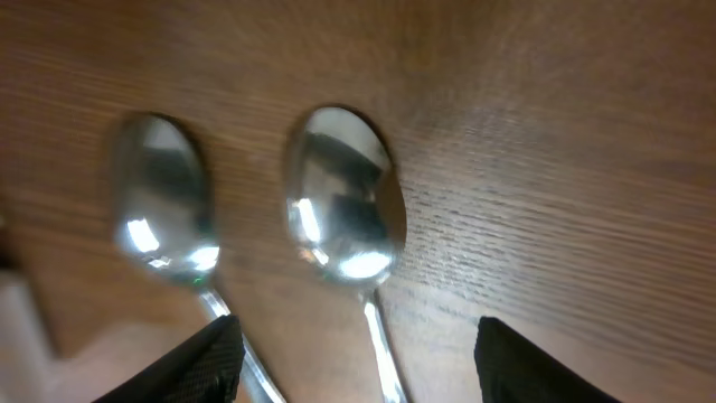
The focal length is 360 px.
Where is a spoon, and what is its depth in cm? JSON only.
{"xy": [344, 196], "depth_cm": 13.0}
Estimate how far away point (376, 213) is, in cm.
13.2
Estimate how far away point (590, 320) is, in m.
0.153
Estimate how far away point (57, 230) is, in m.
0.154
